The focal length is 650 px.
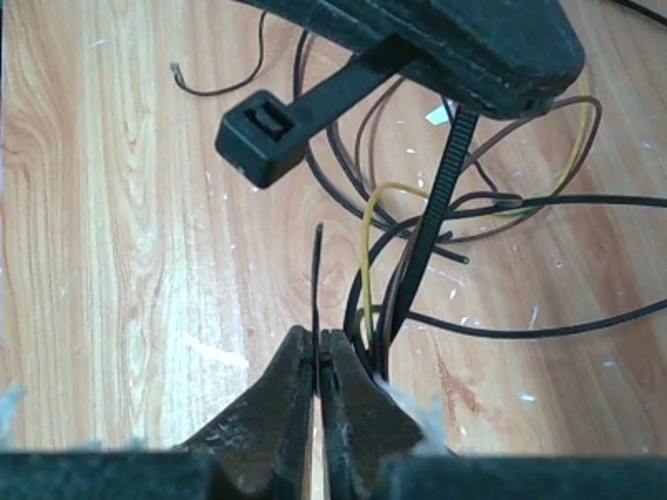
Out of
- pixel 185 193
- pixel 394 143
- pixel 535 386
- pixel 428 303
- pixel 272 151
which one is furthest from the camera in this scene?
pixel 185 193

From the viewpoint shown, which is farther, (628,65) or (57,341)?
(57,341)

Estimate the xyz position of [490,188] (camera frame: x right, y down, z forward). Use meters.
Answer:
(0.062, -0.024, 0.256)

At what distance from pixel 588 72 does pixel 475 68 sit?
0.20 meters

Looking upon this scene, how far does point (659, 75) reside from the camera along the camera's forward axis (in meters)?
0.25

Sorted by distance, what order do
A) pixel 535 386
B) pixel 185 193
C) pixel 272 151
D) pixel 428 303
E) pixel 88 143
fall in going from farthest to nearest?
pixel 88 143
pixel 185 193
pixel 428 303
pixel 535 386
pixel 272 151

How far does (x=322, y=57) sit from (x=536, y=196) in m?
0.12

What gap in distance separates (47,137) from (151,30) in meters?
0.08

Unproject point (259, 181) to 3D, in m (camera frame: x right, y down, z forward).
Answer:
(-0.008, -0.007, 0.067)

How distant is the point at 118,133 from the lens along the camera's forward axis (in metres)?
0.32

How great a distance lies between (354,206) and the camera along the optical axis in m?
0.27

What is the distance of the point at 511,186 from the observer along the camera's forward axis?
0.25 meters

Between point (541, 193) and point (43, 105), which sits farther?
point (43, 105)

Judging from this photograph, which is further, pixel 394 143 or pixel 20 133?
pixel 20 133

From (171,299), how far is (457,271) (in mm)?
123

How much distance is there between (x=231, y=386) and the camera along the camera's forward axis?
10.20 inches

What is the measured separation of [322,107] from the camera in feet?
0.24

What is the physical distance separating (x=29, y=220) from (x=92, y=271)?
2.04 inches

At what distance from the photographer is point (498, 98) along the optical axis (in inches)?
3.57

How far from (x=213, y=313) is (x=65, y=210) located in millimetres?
103

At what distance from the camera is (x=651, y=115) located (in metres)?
0.25

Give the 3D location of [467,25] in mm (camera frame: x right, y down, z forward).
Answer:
(17, -28, 82)

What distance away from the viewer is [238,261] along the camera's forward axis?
0.911 feet
